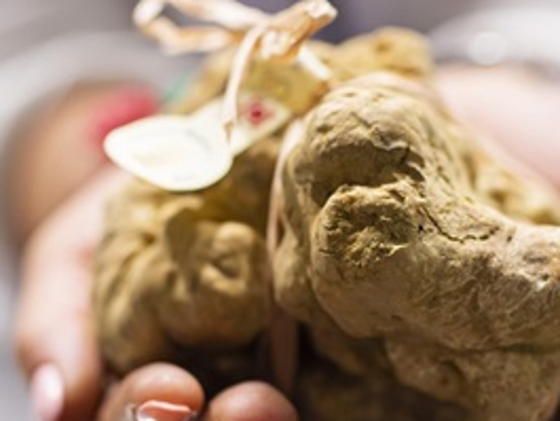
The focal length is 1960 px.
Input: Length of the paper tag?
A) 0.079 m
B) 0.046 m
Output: B)
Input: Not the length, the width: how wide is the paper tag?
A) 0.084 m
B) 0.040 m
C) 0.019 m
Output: C)
